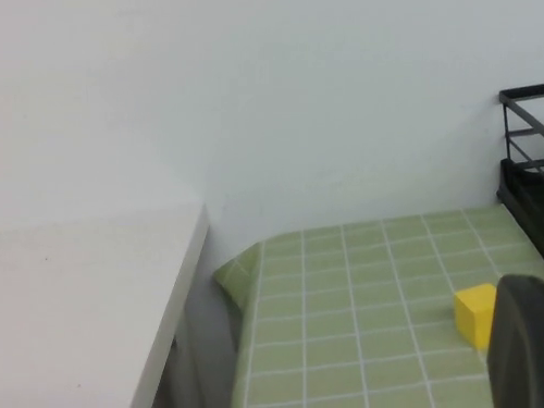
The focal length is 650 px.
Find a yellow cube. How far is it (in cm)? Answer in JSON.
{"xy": [474, 313], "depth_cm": 55.7}
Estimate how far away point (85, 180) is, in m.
0.86
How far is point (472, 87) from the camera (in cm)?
79.4
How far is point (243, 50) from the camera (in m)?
0.79
